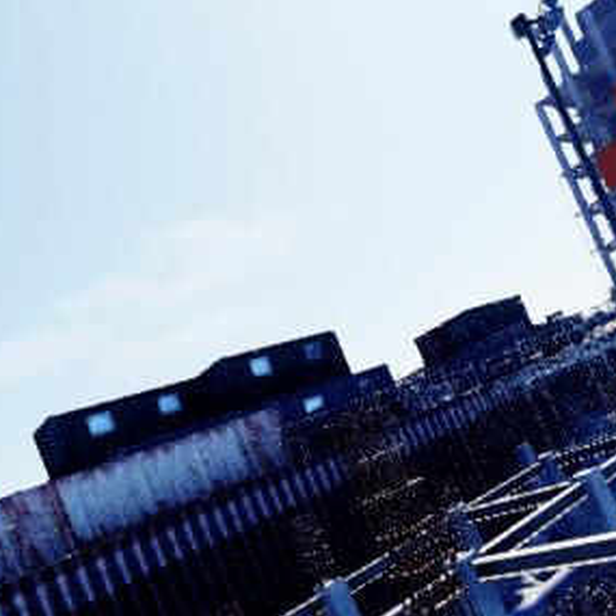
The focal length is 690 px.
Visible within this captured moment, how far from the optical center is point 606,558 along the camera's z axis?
1052 centimetres

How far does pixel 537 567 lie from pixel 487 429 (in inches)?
901

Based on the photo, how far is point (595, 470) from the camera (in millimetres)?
16128

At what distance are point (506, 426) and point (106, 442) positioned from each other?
19.3 metres

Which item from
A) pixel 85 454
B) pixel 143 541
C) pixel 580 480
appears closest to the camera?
pixel 580 480

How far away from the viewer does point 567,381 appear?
39210 mm

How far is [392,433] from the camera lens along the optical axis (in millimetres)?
25897

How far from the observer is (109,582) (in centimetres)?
1894

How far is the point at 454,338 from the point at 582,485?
30.1 m

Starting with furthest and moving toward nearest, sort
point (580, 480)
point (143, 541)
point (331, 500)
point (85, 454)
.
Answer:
point (85, 454), point (331, 500), point (143, 541), point (580, 480)

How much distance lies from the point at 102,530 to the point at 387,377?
13.2 metres

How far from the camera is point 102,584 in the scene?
62.0 ft

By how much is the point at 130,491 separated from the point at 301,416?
700cm

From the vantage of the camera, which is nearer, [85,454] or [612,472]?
[612,472]

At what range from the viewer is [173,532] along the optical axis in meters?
20.4

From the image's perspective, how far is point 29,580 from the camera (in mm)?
18189

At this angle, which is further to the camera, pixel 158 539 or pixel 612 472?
pixel 158 539

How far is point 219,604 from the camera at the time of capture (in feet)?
65.7

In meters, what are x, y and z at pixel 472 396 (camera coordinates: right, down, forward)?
(8.57, 4.67, 34.43)

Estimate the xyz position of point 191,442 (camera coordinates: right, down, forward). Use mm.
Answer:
(-3775, 4721, 24389)

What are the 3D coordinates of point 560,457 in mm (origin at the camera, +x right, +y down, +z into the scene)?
(8837, 5245, 22552)

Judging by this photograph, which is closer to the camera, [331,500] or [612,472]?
[612,472]

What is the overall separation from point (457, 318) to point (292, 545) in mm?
26609
